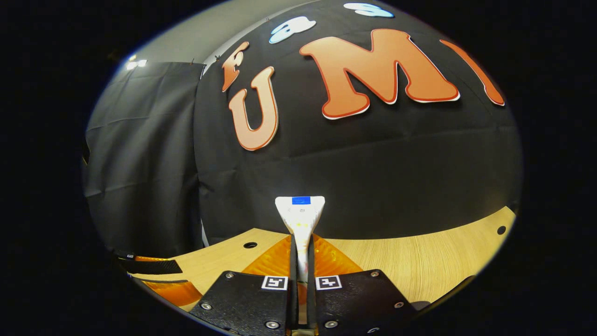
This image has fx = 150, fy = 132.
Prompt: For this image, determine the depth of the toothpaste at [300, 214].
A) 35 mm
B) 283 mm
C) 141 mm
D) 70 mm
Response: C

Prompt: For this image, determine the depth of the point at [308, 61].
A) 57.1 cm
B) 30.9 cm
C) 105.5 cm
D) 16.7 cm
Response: B

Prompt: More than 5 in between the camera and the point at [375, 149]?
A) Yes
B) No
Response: A

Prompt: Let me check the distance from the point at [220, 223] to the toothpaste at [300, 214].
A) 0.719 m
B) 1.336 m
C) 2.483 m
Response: A

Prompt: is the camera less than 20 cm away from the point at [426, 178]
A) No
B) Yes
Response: A

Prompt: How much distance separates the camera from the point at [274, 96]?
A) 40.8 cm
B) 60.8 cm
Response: A

